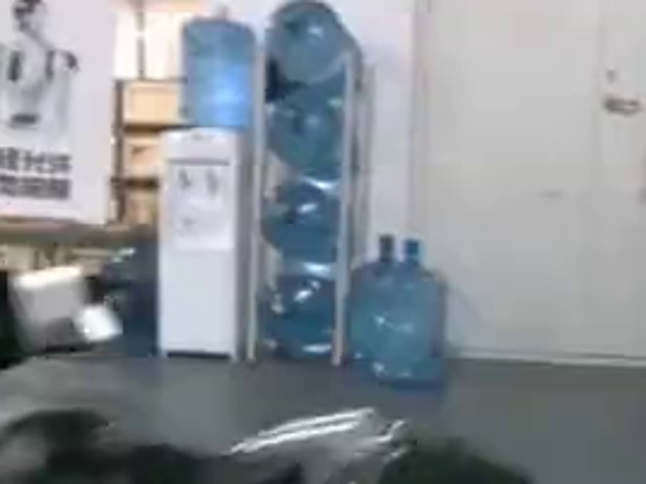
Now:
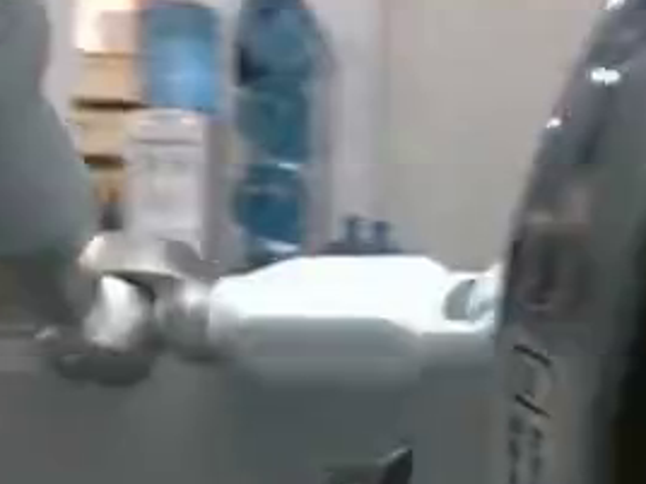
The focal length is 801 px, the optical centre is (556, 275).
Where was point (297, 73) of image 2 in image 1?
[327, 88]
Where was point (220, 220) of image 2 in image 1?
[251, 240]
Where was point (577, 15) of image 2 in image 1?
[626, 20]
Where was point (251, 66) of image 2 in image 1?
[281, 81]
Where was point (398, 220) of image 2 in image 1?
[432, 238]
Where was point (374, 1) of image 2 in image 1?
[411, 13]
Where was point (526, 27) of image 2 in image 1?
[568, 36]
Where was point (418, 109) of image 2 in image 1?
[456, 124]
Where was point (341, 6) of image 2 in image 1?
[376, 19]
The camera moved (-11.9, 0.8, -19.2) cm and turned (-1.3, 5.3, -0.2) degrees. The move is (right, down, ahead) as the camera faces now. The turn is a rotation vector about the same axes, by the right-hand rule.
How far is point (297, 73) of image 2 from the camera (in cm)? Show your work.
Match in image 1: (327, 88)
Lens distortion: small
Corrected for the turn = (327, 88) rotated by (1.3, -5.3, 0.2) degrees = (244, 61)
Shift in x = 244 - 297 = -53 px
Pixels from centre = 244 - 556 = -312 px
Depth = (focal length * move right - pixels from centre * move ahead) / shift = (801 * (-11.9) - (-312) * (-19.2)) / (-53) = (-9531.9 - 5990.4) / (-53) = -15522.3 / (-53) = 292.9 cm
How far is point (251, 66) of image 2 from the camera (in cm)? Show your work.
Match in image 1: (281, 81)
Lens distortion: small
Corrected for the turn = (281, 81) rotated by (1.3, -5.3, 0.2) degrees = (194, 53)
Shift in x = 194 - 251 = -57 px
Pixels from centre = 194 - 556 = -362 px
Depth = (focal length * move right - pixels from centre * move ahead) / shift = (801 * (-11.9) - (-362) * (-19.2)) / (-57) = (-9531.9 - 6950.4) / (-57) = -16482.3 / (-57) = 289.2 cm
